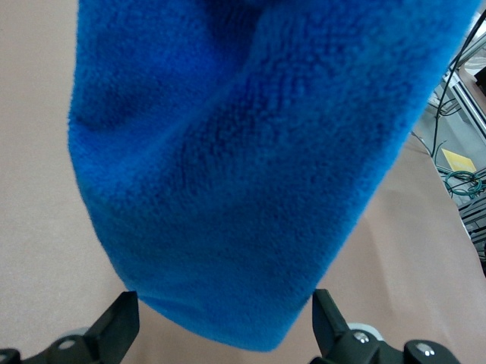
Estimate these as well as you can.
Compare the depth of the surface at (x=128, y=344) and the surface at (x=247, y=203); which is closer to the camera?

The surface at (x=247, y=203) is closer to the camera.

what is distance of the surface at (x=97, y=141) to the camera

Looks like 11.1 centimeters.

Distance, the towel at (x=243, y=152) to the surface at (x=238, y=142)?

0.4 centimeters or so.

